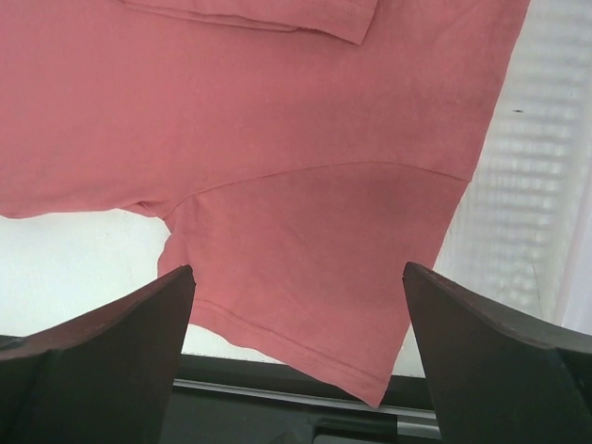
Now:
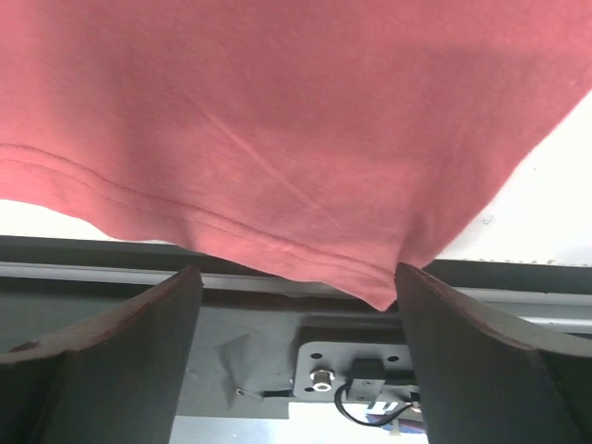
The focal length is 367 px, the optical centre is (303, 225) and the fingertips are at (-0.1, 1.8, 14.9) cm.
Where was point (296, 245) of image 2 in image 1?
[318, 353]
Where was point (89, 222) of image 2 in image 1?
[223, 337]
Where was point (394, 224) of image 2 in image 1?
[367, 340]
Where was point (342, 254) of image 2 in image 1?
[343, 361]
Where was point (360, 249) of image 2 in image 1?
[353, 358]
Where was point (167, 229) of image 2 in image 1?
[256, 341]
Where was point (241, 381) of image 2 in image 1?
out of view
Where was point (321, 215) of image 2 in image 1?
[328, 335]
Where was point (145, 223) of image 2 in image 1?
[247, 337]
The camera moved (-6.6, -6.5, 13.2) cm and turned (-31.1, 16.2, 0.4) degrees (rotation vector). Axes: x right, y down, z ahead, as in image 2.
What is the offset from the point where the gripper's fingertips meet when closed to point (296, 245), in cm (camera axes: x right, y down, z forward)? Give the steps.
In image 1: (318, 353)
Lens distortion: small
Without the rotation = (318, 353) rotated by (31.1, -16.2, -0.4) degrees = (211, 147)
Shift in y = 147 - 245 = -98 px
Pixels from centre = 147 - 225 = -78 px
Depth = (focal length * move down - pixels from centre * move ahead) / shift = (367 * (-6.5) - (-78) * 13.2) / (-98) = (-2385.5 - (-1029.6)) / (-98) = -1355.9 / (-98) = 13.8 cm
Right of the camera = (x - centre x) * depth / focal length = (296 - 303) * 13.8 / 367 = -0.3 cm
Down from the camera = (y - centre y) * depth / focal length = (245 - 225) * 13.8 / 367 = 0.8 cm
Offset = (right, down, depth) - fingertips = (-0.3, 0.8, 13.8) - (-0.1, 1.8, 14.9) = (-0.2, -1.0, -1.1) cm
Would the fingertips close on that exact spot? maybe
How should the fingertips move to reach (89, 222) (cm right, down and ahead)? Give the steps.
In image 1: (223, 337)
Lens distortion: small
Without the rotation = (223, 337) rotated by (31.1, -16.2, -0.4) degrees = (104, 133)
Shift in y = 133 - 222 = -89 px
Pixels from centre = 133 - 225 = -92 px
Depth = (focal length * move down - pixels from centre * move ahead) / shift = (367 * (-6.5) - (-92) * 13.2) / (-89) = (-2385.5 - (-1214.4)) / (-89) = -1171.1 / (-89) = 13.2 cm
Right of the camera = (x - centre x) * depth / focal length = (89 - 303) * 13.2 / 367 = -7.7 cm
Down from the camera = (y - centre y) * depth / focal length = (222 - 225) * 13.2 / 367 = -0.1 cm
Offset = (right, down, depth) - fingertips = (-7.7, -0.1, 13.2) - (-0.1, 1.8, 14.9) = (-7.6, -1.9, -1.7) cm
Would the fingertips close on that exact spot? no
